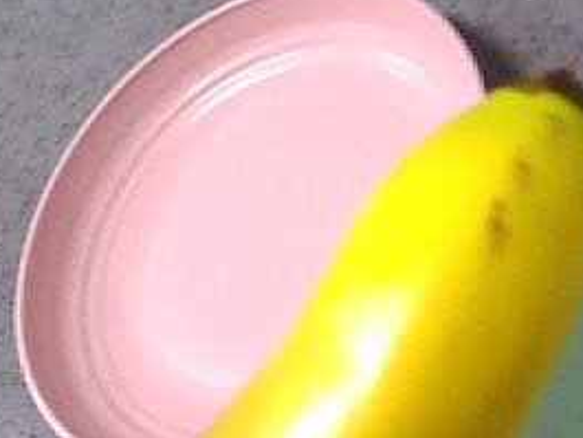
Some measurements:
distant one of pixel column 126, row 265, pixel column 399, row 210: pixel column 126, row 265
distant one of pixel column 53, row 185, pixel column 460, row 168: pixel column 53, row 185
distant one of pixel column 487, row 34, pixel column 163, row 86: pixel column 163, row 86
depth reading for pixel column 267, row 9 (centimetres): 44
